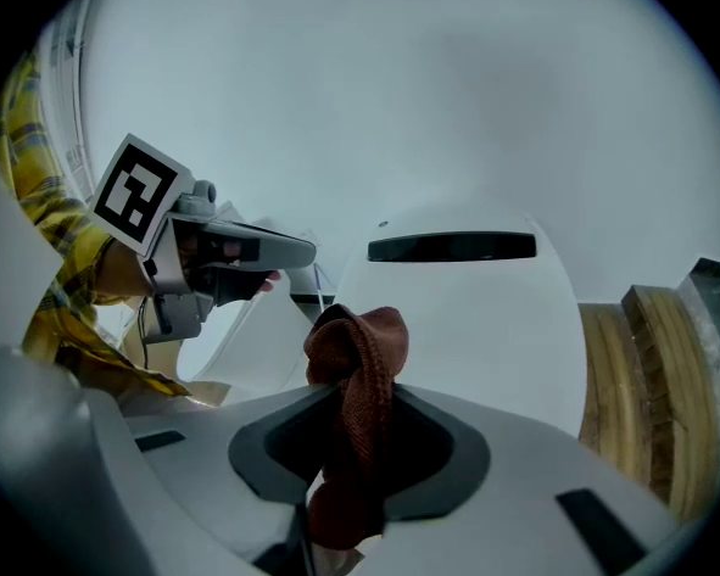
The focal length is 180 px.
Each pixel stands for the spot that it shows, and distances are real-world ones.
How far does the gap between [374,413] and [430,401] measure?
28 millimetres

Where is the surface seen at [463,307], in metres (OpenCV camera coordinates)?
(0.146, 0.027, 0.237)

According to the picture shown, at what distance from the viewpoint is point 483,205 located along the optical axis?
0.320 meters

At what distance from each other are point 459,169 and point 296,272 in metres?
0.814

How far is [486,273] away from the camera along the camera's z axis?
0.246m

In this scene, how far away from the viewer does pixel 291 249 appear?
163 mm

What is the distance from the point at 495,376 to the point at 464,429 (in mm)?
185

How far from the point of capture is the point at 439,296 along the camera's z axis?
26.1cm

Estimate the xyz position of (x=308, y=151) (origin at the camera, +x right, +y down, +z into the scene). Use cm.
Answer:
(-14.4, -38.2, 43.7)

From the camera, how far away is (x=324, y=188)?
0.515 m

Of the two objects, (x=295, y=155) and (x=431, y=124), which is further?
(x=295, y=155)

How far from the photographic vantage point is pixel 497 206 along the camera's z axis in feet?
0.992

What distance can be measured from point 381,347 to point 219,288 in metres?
0.177

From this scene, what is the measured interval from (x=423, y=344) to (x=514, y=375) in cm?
12.3

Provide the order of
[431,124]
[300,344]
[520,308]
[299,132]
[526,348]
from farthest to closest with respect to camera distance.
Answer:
[300,344]
[299,132]
[431,124]
[520,308]
[526,348]

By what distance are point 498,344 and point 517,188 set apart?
0.395 metres

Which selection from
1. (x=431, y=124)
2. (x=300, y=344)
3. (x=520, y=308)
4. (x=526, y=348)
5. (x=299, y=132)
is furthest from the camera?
(x=300, y=344)

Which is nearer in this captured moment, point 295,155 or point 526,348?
point 526,348

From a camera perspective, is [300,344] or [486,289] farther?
[300,344]

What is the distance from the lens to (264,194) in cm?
59.4

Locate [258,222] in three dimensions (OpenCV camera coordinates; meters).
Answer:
(-0.440, -0.287, 0.719)

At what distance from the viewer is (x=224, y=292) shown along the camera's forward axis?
173 millimetres

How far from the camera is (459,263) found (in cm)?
27.2
